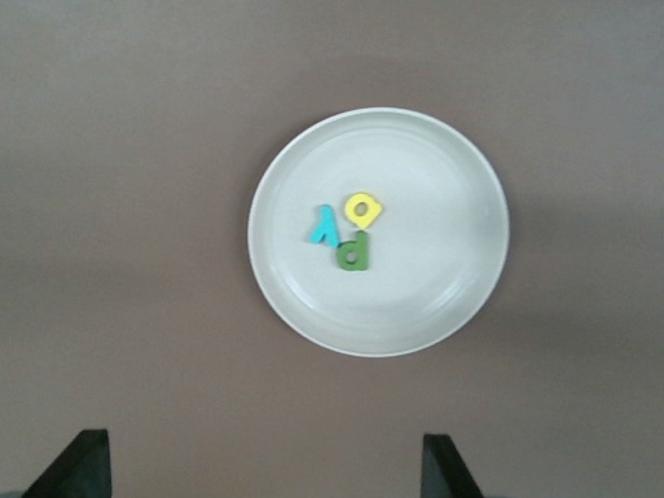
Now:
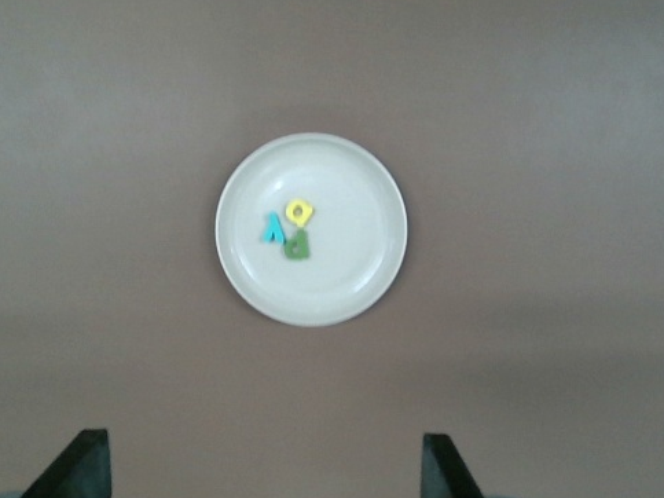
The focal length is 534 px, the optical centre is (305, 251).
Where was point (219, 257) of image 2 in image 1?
[249, 257]
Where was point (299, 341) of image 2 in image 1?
[340, 367]
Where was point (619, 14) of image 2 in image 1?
out of view
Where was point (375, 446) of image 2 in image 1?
[418, 495]
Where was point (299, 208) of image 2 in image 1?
[363, 204]
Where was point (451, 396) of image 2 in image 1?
[520, 452]
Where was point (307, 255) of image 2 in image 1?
[366, 266]
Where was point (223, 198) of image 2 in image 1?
[263, 182]
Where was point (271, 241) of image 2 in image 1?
[320, 243]
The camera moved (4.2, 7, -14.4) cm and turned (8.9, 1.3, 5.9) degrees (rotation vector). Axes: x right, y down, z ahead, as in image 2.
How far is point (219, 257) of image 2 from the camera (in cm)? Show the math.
Same point in image 1: (249, 257)
Lens distortion: small
Corrected for the turn = (249, 257) rotated by (-8.9, -1.3, -5.9) degrees = (241, 347)
Disparity in y = 347 - 257 = 90 px
Pixels from centre = 347 - 251 = 96 px
Depth = (focal length * move down - pixels from centre * move ahead) / disparity = (534 * 7 - 96 * (-14.4)) / 90 = (3738 - (-1382.4)) / 90 = 5120.4 / 90 = 56.9 cm
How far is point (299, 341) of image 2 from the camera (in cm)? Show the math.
Same point in image 1: (340, 367)
Lens distortion: small
Corrected for the turn = (340, 367) rotated by (-8.9, -1.3, -5.9) degrees = (346, 453)
Disparity in y = 453 - 341 = 112 px
Pixels from centre = 453 - 251 = 202 px
Depth = (focal length * move down - pixels from centre * move ahead) / disparity = (534 * 7 - 202 * (-14.4)) / 112 = (3738 - (-2908.8)) / 112 = 6646.8 / 112 = 59.3 cm
